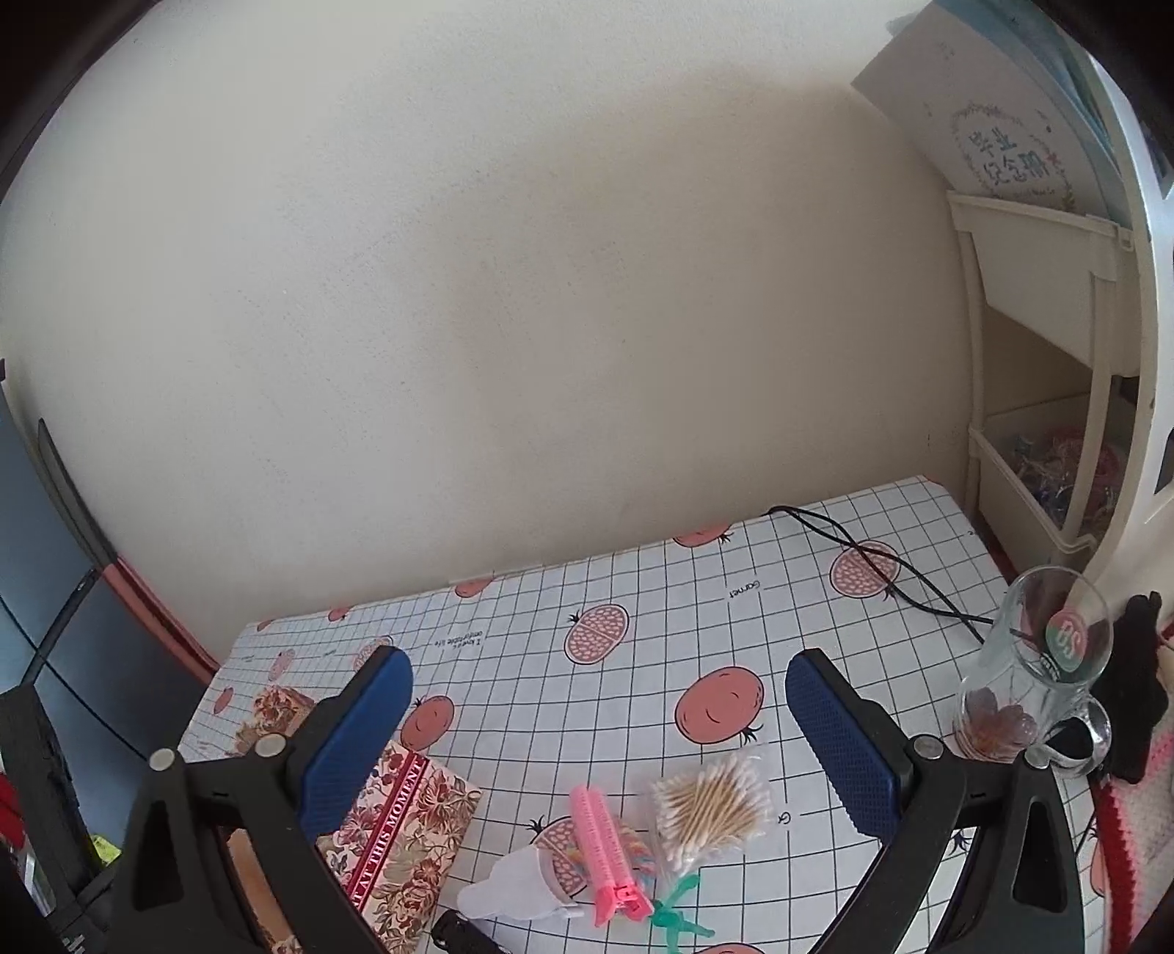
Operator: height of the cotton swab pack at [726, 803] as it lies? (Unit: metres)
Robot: 0.030 metres
